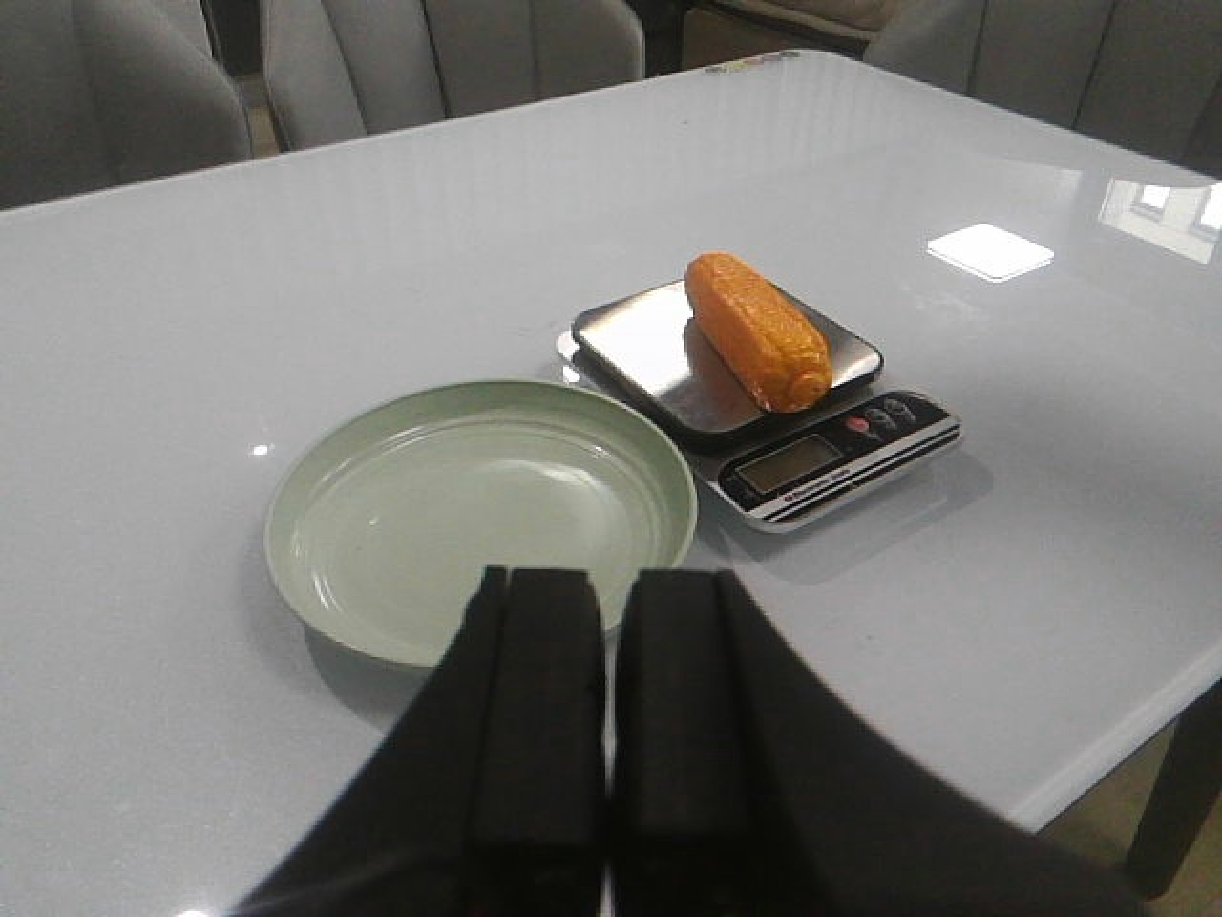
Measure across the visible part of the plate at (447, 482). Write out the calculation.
Physical span ≈ 19.5 cm
Edges: (267, 561), (689, 473)
Apparent span = √((689 − 267)² + (561 − 473)²) = 431 px
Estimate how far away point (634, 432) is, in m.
0.486
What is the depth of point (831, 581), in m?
0.438
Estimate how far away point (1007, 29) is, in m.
1.089
